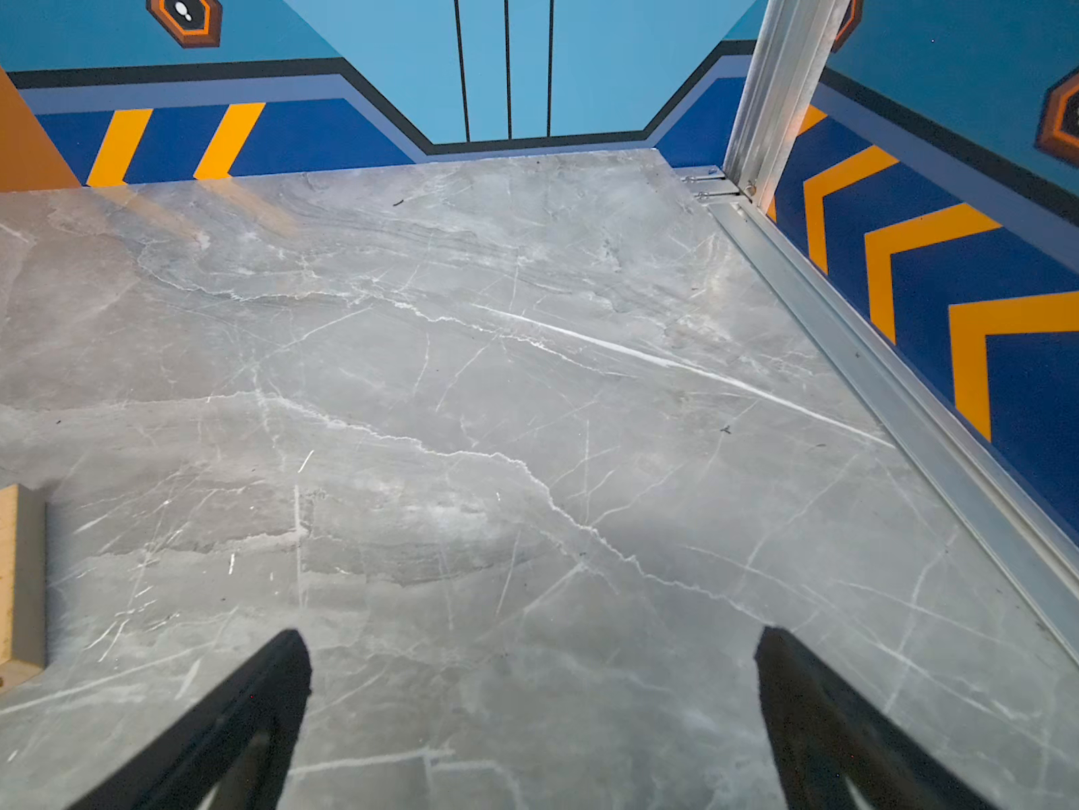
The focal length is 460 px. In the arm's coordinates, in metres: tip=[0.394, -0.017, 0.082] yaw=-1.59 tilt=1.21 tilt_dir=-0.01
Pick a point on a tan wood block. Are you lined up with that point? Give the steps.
Tan wood block: pixel (9, 642)
Where the gripper would land if lowered vertically: (527, 719)
Offset right in the picture ≈ -0.170 m
Offset up in the picture ≈ 0.018 m
Picture right, in the arm's axes = (cos(yaw), sin(yaw)) = (cos(-1.59), sin(-1.59)) = (-0.019, -1.000)
Picture up, in the arm's axes = (-sin(yaw), cos(yaw)) = (1.000, -0.019)
Move = offset right × picture right + offset up × picture up = -0.170 × (-0.019, -1.000) + 0.018 × (1.000, -0.019) = (0.021, 0.170) m
New position = tip + move = (0.394, -0.017) + (0.021, 0.170) = (0.415, 0.153) m
Distance to move = √(0.021² + 0.170²) = 0.171 m
Lined up (within 0.02 m)? 0.171 ≥ 0.02, so no
